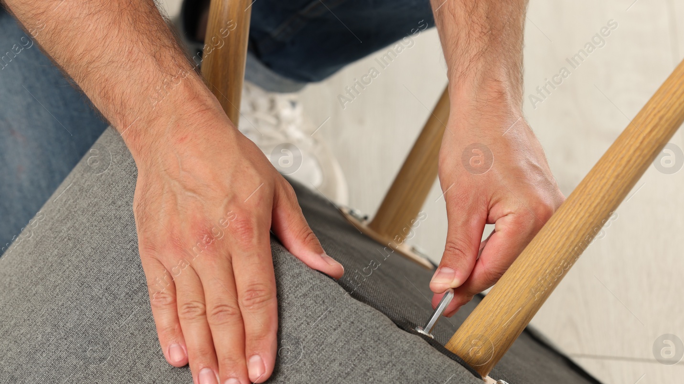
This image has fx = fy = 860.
What distance is the wooden furniture leg seen at <409, 189> from the camera at? About 66.4 cm
